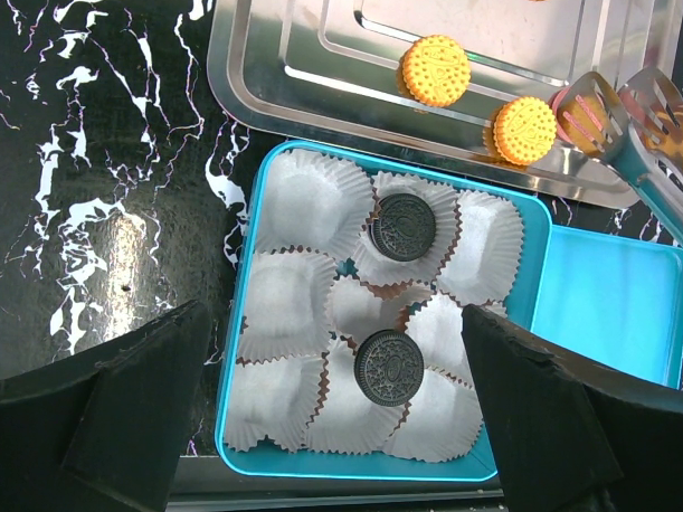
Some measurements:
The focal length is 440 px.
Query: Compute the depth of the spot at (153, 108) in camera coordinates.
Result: 26.2 cm
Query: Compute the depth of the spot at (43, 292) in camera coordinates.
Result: 25.4 cm
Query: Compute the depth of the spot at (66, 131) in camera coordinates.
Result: 25.1 cm
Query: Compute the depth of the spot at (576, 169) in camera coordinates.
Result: 34.1 cm
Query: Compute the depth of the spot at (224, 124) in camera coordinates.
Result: 27.3 cm
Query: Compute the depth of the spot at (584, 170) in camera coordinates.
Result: 34.3 cm
